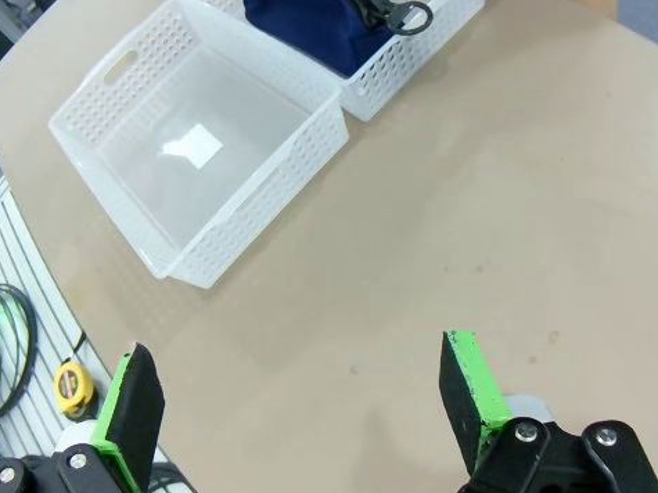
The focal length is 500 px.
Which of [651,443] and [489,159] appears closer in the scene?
[651,443]

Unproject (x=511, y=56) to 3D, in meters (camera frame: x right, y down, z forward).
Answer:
(0.178, -0.186, 0.448)

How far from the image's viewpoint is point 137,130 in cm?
55.6

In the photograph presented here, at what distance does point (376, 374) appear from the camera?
387 millimetres

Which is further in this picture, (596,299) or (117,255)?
(117,255)

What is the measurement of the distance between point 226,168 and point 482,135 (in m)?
0.250

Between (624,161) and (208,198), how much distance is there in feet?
1.276

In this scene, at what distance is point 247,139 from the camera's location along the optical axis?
0.501 metres

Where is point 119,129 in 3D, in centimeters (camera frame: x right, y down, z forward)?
(-25.3, -14.0, 56.4)

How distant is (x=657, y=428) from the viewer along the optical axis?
0.302 meters

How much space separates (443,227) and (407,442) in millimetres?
175

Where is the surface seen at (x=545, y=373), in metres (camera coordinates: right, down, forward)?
(0.162, 0.096, 0.348)

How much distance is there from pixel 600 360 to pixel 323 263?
242 mm

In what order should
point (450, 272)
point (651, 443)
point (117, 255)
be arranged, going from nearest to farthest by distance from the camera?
point (651, 443), point (450, 272), point (117, 255)

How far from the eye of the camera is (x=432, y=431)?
35.7 centimetres

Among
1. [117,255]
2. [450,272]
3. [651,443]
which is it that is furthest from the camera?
[117,255]

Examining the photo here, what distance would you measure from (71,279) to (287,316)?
0.276 metres

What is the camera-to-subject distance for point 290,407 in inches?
15.66

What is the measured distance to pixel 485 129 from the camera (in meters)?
0.432

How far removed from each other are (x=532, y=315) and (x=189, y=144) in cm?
38.2

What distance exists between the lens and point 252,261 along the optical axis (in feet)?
1.499

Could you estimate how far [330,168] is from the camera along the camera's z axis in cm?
46.7
